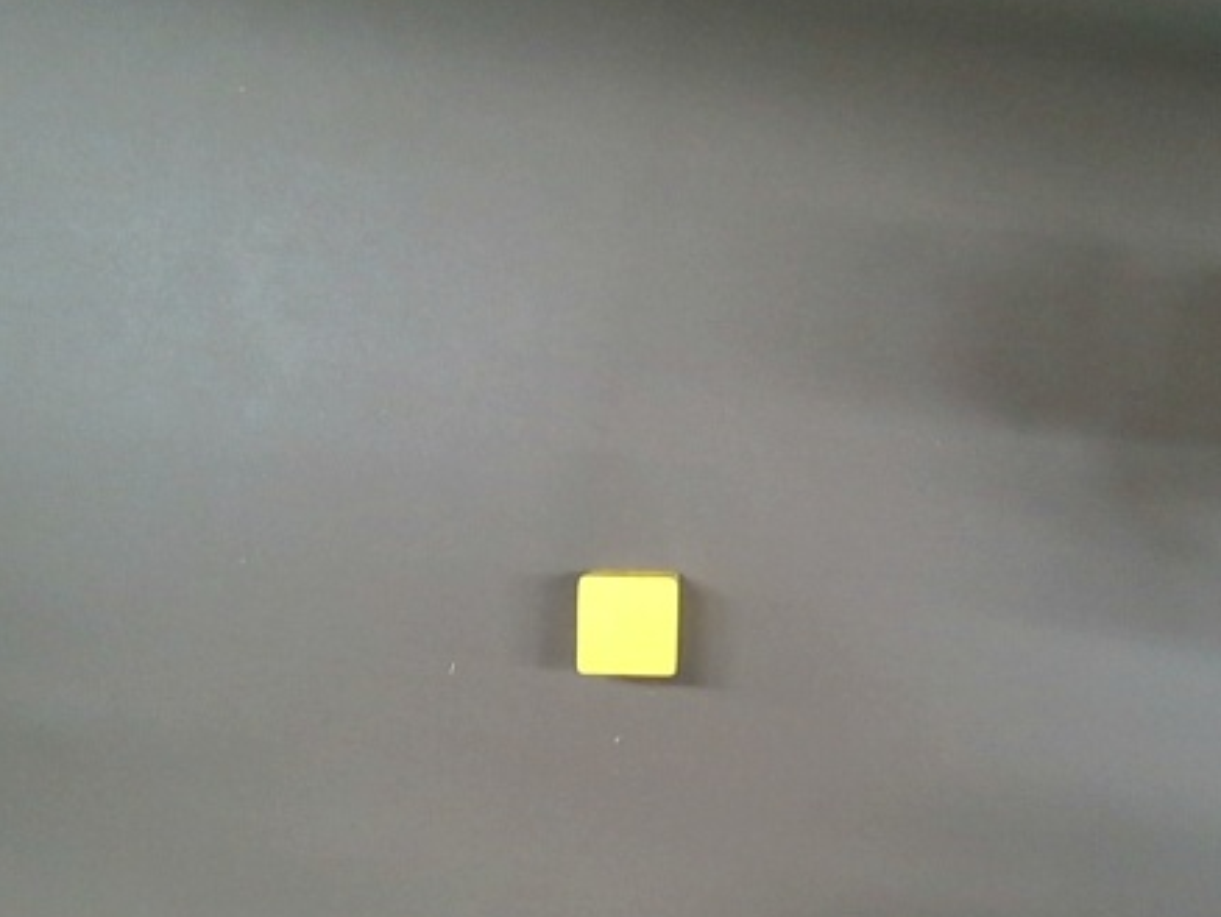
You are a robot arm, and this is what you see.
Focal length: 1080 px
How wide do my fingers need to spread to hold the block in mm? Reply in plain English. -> Somewhere near 54 mm.
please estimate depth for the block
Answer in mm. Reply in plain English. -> The camera is 533 mm from the block.
